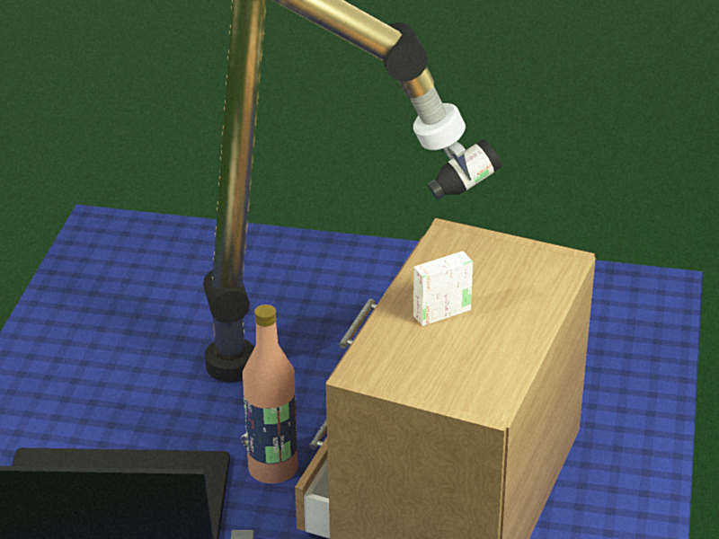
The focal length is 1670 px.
Distance of the surface at <421, 195> from the lens?
=> 4.38 meters
Distance of the bottle located at <476, 167> from the lens?
=> 2.62 meters
Distance of the laptop located at <112, 494> from the lens?
=> 2.29 meters
Distance of the surface at <282, 322> from the lens?
=> 2.86 meters
Distance of the surface at <465, 363> from the lens?
=> 2.24 meters
Distance of the box located at <442, 288> from the lens?
=> 2.29 meters
